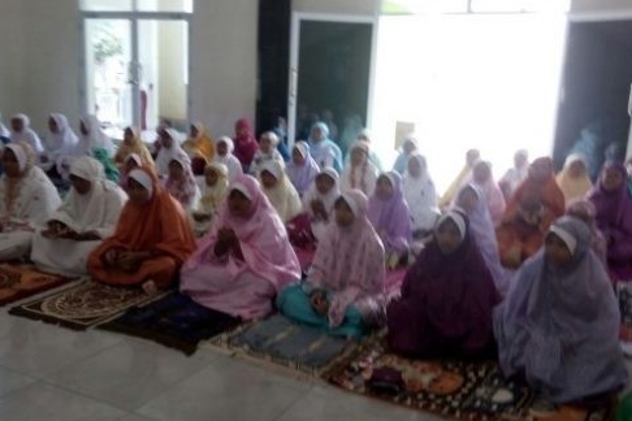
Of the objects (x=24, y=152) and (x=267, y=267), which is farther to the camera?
(x=24, y=152)

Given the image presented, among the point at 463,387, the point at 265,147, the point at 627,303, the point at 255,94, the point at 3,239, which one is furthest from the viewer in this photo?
the point at 255,94

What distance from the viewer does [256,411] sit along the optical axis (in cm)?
265

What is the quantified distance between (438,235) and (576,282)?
666mm

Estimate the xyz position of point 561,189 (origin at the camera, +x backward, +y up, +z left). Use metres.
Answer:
(-5.46, 0.18, -2.04)

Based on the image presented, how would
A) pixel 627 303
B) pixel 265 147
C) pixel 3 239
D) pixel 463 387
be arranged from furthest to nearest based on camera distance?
pixel 265 147
pixel 3 239
pixel 627 303
pixel 463 387

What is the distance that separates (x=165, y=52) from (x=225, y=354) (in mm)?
6908

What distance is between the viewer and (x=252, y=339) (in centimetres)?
325

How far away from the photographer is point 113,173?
692 centimetres

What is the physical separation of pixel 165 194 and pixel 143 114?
215 inches

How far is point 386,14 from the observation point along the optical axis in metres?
7.49

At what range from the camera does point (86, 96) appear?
31.2ft

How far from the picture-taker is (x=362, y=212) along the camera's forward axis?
3573 mm

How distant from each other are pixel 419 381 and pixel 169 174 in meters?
3.33

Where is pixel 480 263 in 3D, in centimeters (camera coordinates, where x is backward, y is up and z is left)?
(-324, -26, -81)

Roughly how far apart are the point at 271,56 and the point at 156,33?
7.12 ft

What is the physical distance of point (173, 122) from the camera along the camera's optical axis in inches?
364

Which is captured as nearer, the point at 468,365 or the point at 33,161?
the point at 468,365

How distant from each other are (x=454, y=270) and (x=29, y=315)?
2.23 m

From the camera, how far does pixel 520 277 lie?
3.01m

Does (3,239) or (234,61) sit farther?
(234,61)

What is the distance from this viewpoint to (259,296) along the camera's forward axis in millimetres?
3668

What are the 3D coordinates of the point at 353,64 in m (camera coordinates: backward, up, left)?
(-7.34, 1.65, -0.42)
